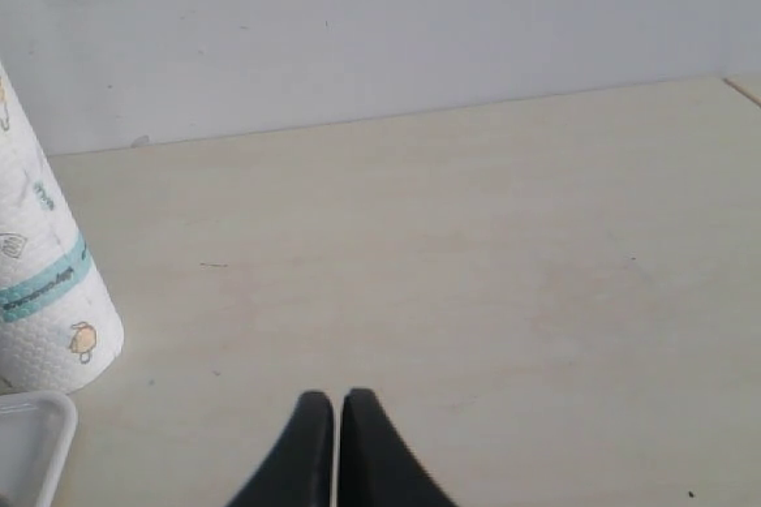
> How far to the left or right of where the gripper is pointing is the white tray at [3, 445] (inches)? Round it. Say it as you would aloud.
Seven inches left
> How far should you strafe to line up with the paper towel roll at [12, 271] (inches)? Round it. Say it as you would aloud.
Seven inches left
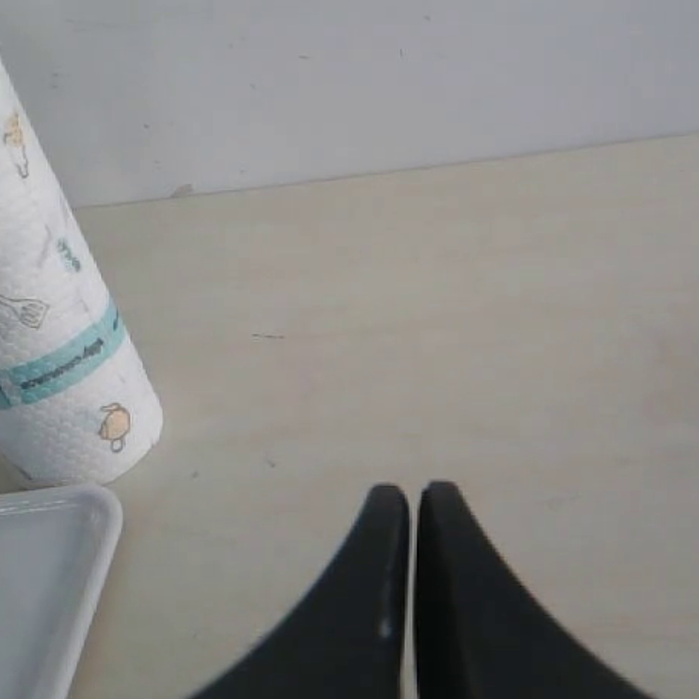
> How far to the left or right of where the gripper is pointing is the paper towel roll (inches)? Round it. Say it as you would aloud.
Seven inches left
> How far should you strafe to line up with the white tray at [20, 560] (inches)? Round it. Say it as you would aloud.
Seven inches left
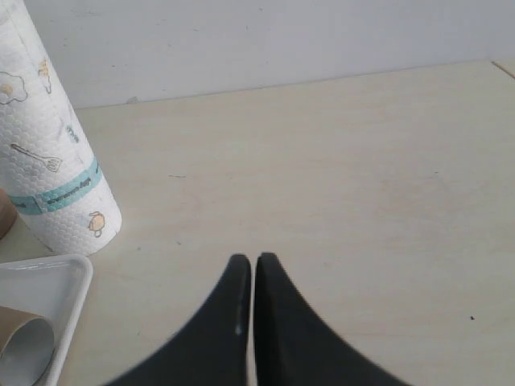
> How far to the left or right of where the gripper is pointing is the paper towel roll at [52, 180] (inches)? Round it. Say it as you would aloud.
Seven inches left
> How far should you strafe to line up with the white tray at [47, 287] (inches)? Round it. Say it as you would aloud.
Seven inches left
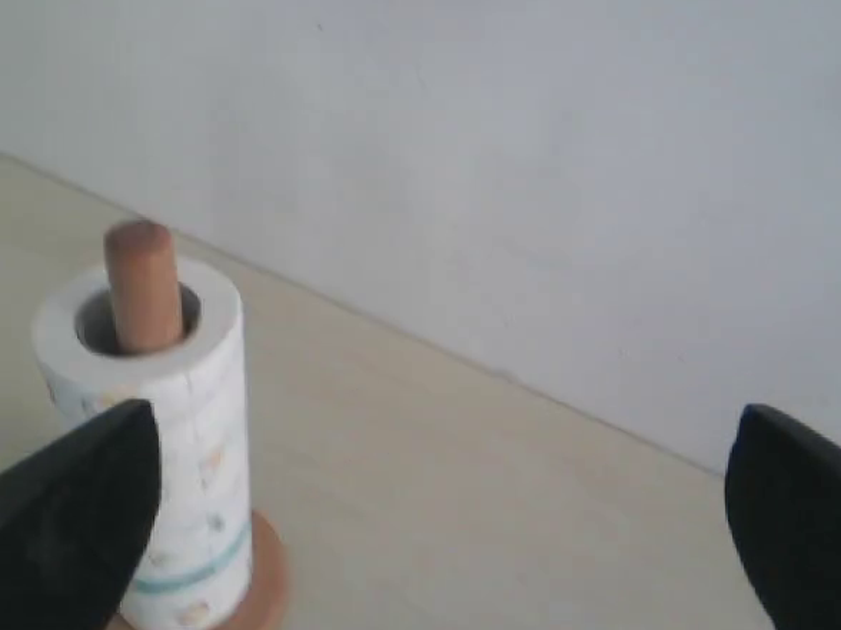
> How far to the left or right of where the gripper is pointing is the paper towel roll (inches)? Round it. Say it as you would aloud.
Six inches left
